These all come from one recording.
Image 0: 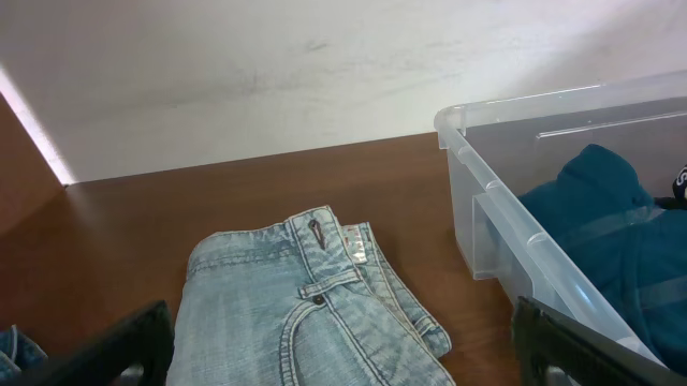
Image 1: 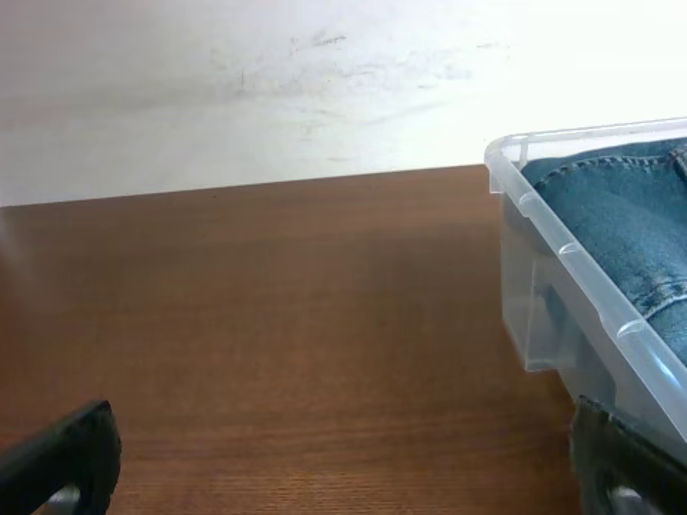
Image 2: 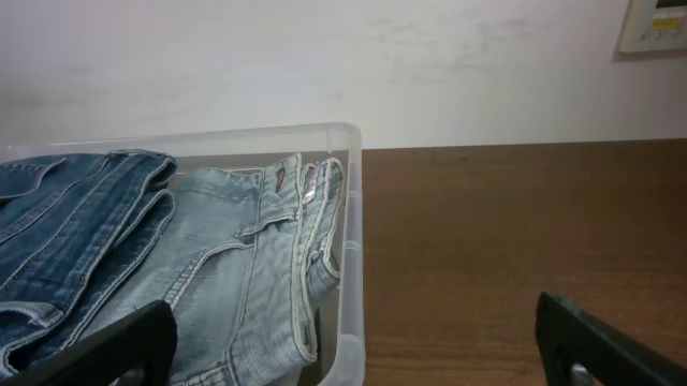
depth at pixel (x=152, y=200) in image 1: 25.1 in
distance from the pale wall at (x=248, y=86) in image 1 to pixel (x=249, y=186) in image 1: 5.2 in
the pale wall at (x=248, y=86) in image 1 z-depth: 22.4 in
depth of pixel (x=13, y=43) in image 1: 22.0 in
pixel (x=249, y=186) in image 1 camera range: 25.0 in
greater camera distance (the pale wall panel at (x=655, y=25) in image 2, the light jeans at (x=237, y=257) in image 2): the pale wall panel
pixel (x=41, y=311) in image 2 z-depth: 7.3 in
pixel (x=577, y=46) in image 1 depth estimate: 20.7 in
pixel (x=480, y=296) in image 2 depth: 12.5 in
